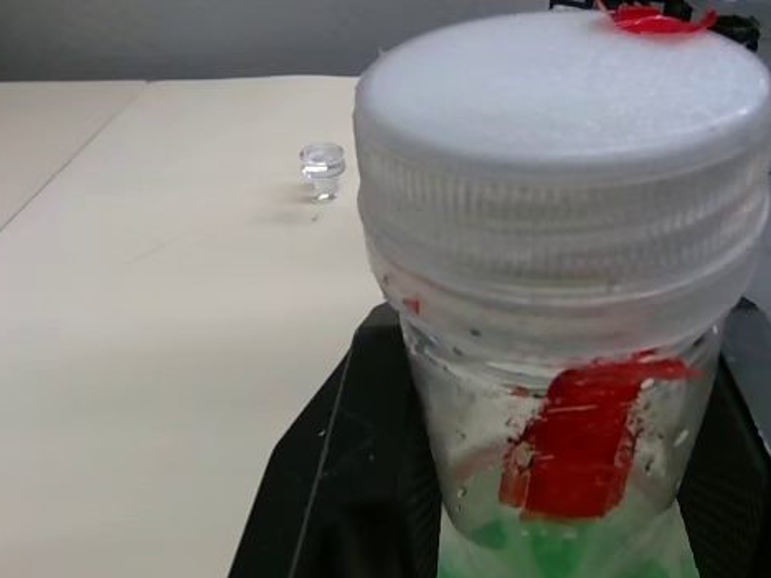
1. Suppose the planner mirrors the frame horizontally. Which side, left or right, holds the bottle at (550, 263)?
Left
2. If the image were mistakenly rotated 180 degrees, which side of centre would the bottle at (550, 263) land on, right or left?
Left
